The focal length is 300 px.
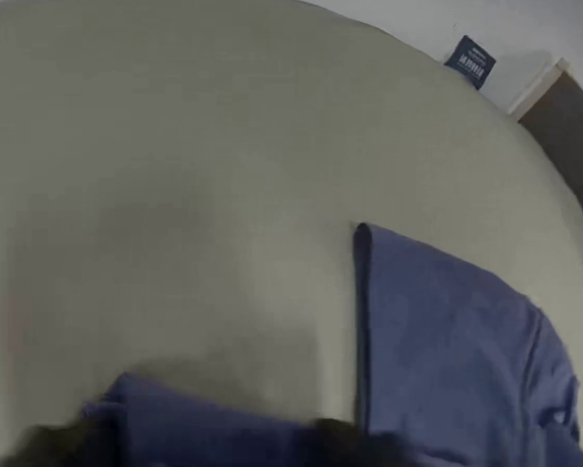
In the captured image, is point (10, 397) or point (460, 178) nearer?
point (10, 397)

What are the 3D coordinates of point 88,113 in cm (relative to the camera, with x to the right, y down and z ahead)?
(-13.1, -9.2, 16.4)

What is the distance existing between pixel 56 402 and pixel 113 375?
0.097 ft

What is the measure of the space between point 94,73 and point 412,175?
281 millimetres

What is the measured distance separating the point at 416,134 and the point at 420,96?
5.51 inches

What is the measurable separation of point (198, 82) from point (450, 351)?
0.873 ft

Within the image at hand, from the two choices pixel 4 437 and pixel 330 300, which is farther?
pixel 330 300

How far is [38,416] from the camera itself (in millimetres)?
73

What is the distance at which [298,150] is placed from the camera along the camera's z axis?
210 millimetres

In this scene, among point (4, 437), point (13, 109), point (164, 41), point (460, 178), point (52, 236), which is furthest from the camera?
point (460, 178)

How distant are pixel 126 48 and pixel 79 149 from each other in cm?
15.0

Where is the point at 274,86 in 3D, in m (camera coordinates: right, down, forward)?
(-0.009, -0.132, 0.251)

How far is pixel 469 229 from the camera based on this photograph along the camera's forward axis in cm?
25.6

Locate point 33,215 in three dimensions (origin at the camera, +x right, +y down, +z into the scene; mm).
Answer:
(-132, -17, 115)

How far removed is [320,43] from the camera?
0.371m

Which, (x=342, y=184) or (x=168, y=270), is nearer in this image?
(x=168, y=270)

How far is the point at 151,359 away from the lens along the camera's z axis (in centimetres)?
10.7

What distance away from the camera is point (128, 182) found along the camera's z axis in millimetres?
147

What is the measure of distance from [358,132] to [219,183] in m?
0.149

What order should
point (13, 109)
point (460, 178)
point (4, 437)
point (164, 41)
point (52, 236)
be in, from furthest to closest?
point (460, 178) > point (164, 41) > point (13, 109) > point (52, 236) > point (4, 437)

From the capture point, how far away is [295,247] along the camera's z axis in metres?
0.165

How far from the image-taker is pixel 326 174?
8.16 inches

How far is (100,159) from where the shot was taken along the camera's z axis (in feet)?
0.484
